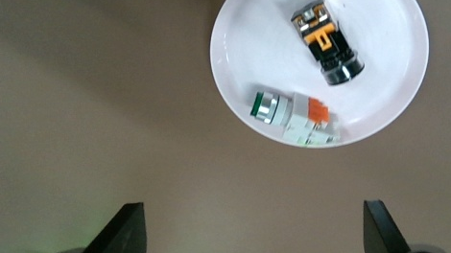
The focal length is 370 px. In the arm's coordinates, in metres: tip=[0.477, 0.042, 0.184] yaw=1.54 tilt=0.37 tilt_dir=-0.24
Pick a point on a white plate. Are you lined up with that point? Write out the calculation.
White plate: pixel (258, 52)
Going straight down, the gripper lands at: (279, 45)
Offset right in the picture: about -0.019 m
Offset up in the picture: about -0.007 m
Picture right, in the arm's axes = (cos(yaw), sin(yaw)) = (cos(1.54), sin(1.54)) = (0.031, 1.000)
Picture up, in the arm's axes = (-sin(yaw), cos(yaw)) = (-1.000, 0.031)
Move = offset right * picture right + offset up * picture up = -0.019 * (0.031, 1.000) + (-0.007) * (-1.000, 0.031) = (0.006, -0.019) m
Target = tip + move = (0.477, 0.042) + (0.006, -0.019) = (0.483, 0.023) m
Length of the move = sqrt(0.006^2 + (-0.019)^2) = 0.01992 m
Lined up (within 0.02 m)? 0.01992 < 0.02, so yes
